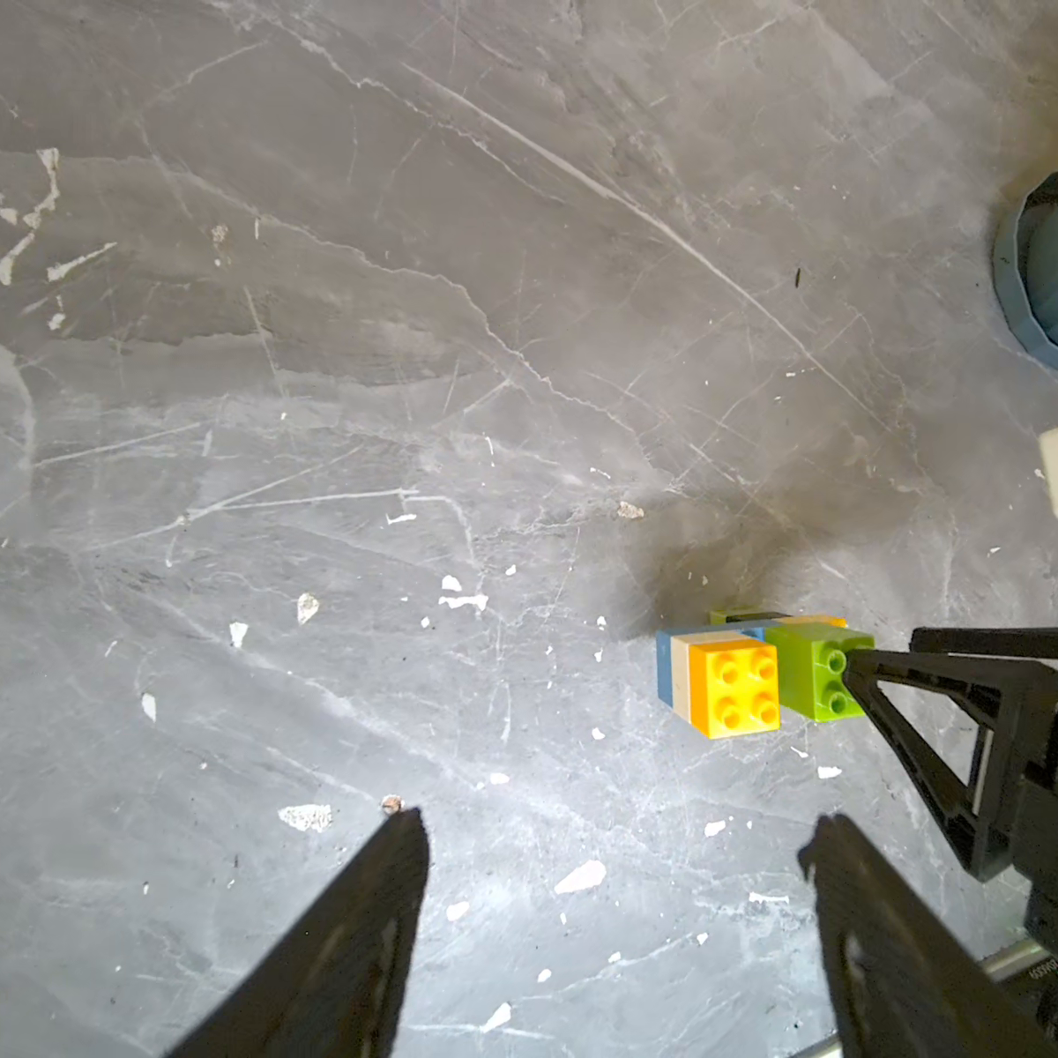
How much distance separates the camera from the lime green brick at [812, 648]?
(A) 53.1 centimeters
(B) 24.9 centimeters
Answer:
B
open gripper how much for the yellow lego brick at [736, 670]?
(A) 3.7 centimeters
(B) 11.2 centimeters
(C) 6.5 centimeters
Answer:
A
